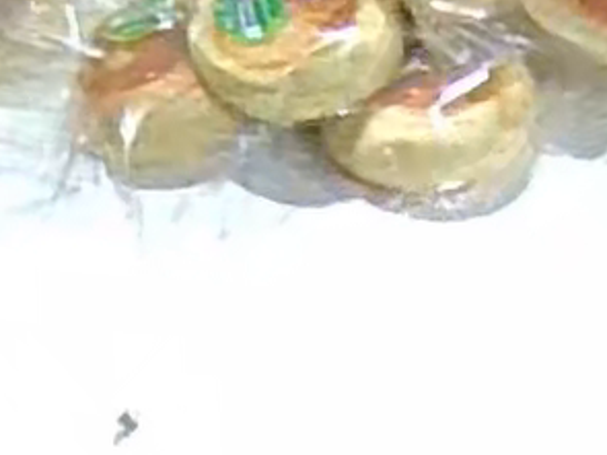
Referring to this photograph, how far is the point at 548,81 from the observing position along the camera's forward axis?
0.627 m

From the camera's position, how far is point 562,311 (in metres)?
0.566

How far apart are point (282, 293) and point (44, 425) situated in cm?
11.1

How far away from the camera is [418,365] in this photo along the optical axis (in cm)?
55.3

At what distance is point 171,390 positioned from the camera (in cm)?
55.3

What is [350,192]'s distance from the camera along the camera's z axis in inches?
24.31

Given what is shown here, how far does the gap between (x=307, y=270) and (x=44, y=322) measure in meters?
0.110

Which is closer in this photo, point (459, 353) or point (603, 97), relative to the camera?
point (459, 353)

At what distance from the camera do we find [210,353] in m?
0.566

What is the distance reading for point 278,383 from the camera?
1.810 feet

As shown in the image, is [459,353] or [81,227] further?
[81,227]

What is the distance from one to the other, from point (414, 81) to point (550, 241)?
9.0 centimetres

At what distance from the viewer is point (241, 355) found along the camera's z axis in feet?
1.851

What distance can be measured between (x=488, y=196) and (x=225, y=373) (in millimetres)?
137

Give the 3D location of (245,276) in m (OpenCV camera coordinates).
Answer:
(-0.024, 0.021, 0.591)

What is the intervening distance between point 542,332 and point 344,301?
8.2 cm

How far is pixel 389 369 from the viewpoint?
1.814 ft

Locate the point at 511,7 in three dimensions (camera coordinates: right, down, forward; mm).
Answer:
(91, -96, 614)

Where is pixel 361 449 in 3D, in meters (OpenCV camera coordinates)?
(0.022, 0.083, 0.527)

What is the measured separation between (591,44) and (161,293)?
21.2 cm
